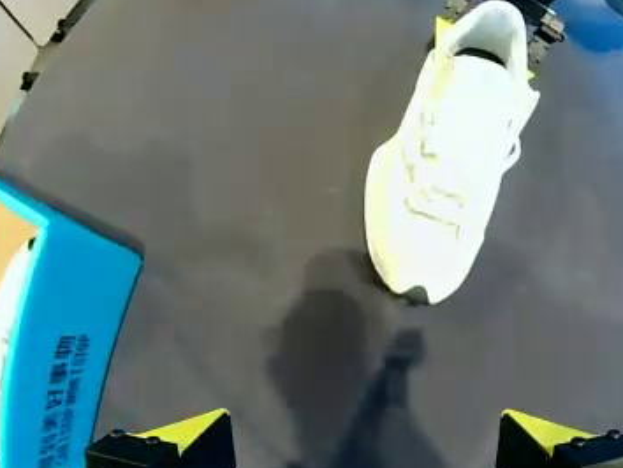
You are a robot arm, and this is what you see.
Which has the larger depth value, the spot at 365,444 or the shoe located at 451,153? spot at 365,444
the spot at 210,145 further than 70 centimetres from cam No.
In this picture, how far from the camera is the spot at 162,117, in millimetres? 371
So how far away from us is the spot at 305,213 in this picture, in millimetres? 338
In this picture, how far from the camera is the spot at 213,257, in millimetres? 334
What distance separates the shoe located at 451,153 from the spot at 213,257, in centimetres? 22.1
